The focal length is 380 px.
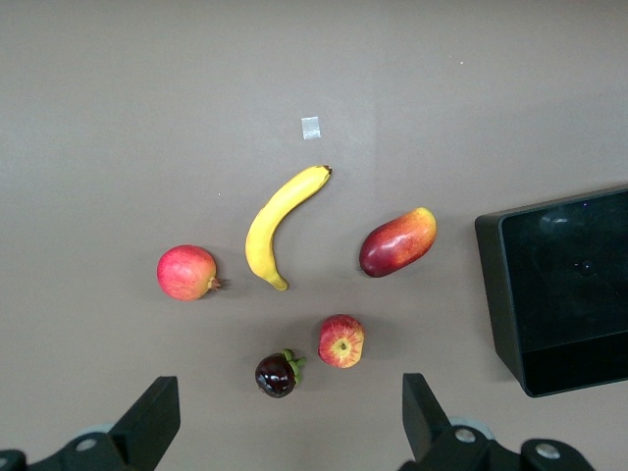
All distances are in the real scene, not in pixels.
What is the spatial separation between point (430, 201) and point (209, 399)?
0.452m

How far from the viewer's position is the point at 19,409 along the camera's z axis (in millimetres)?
596

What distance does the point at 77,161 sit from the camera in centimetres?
54.8

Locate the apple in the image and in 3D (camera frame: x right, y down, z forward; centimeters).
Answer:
(340, 340), at (3.2, 13.6, 51.2)

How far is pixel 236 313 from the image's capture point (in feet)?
1.879

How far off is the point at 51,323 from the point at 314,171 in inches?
18.29

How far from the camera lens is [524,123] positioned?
534 millimetres

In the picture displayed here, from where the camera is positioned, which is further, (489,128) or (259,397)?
(259,397)

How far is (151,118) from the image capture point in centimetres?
53.9

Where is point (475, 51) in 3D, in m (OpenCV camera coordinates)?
(0.220, -0.261, 0.523)

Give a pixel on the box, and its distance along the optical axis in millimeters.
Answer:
[569, 285], 559 millimeters

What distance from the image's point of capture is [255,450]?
1.968 feet

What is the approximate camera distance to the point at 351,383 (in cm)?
58.4

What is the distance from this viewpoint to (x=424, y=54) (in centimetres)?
52.4

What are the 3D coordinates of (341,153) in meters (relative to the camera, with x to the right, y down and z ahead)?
(0.035, -0.123, 0.543)

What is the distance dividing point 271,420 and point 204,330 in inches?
6.98

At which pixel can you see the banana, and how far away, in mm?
(262, 230), 522 mm

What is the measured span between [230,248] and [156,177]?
14.8cm

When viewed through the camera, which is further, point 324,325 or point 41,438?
point 41,438
